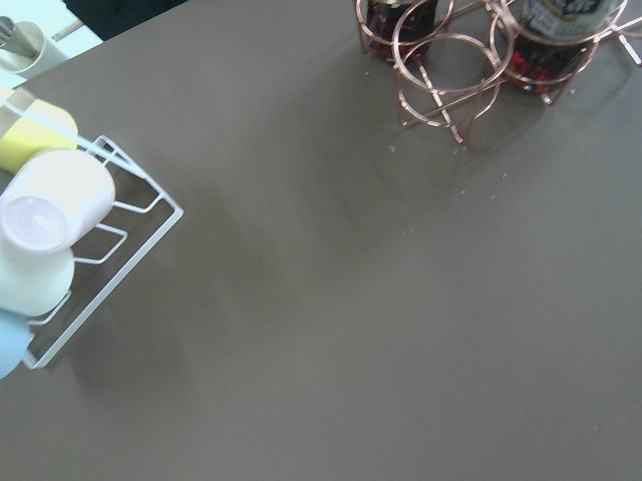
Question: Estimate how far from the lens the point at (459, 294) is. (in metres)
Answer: 0.425 m.

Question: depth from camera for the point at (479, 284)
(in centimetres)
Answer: 42.3 cm.

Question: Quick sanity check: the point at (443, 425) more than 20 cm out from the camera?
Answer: yes

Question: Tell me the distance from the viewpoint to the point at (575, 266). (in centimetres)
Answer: Estimated at 41.1 cm.

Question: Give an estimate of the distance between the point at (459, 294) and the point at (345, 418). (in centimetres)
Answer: ~15.4 cm

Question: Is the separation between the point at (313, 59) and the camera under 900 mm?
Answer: yes

